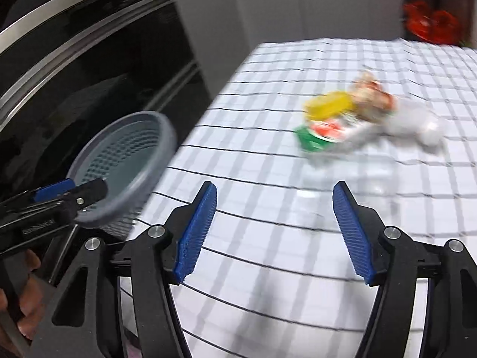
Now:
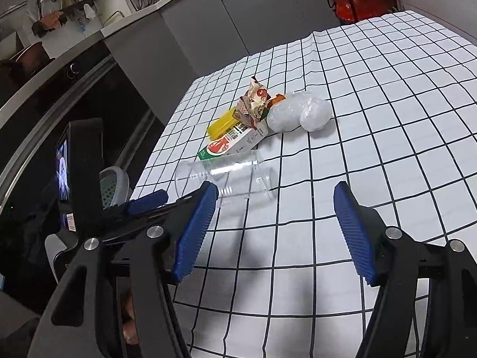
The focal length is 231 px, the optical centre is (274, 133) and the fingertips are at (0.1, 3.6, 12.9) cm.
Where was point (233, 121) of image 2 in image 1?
[345, 107]
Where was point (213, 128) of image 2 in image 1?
[320, 108]
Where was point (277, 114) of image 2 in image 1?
[400, 117]
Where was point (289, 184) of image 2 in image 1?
[406, 194]
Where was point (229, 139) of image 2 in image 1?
[341, 126]
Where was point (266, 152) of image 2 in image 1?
[375, 152]
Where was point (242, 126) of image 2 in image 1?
[357, 116]
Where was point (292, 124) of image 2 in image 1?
[409, 131]
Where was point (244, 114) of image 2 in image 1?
[375, 106]
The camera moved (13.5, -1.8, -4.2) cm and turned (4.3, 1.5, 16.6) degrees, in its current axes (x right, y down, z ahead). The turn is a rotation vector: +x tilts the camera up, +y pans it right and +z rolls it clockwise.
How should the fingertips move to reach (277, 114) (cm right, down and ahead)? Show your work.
Same point in image 1: (400, 117)
Lens distortion: too large to triangulate
Depth by eye ≈ 29.3 cm
Right of the camera = (x - centre x) × depth / focal length = (277 - 274) × 29.3 / 231 = 0.4 cm
Down from the camera = (y - centre y) × depth / focal length = (114 - 133) × 29.3 / 231 = -2.4 cm
From the fingertips = (right, down, depth) - fingertips = (0.4, -2.4, 29.3) - (0.1, 3.6, 12.9) = (0.3, -6.0, 16.4) cm
If I closed now, would that point be between the fingertips? no
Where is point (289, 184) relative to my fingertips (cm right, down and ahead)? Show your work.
Same point in image 1: (406, 194)
Lens distortion: too large to triangulate
Depth by eye ≈ 25.3 cm
Right of the camera = (x - centre x) × depth / focal length = (289 - 274) × 25.3 / 231 = 1.6 cm
Down from the camera = (y - centre y) × depth / focal length = (184 - 133) × 25.3 / 231 = 5.6 cm
From the fingertips = (right, down, depth) - fingertips = (1.6, 5.6, 25.3) - (0.1, 3.6, 12.9) = (1.5, 2.0, 12.4) cm
If I closed now, would that point be between the fingertips? no
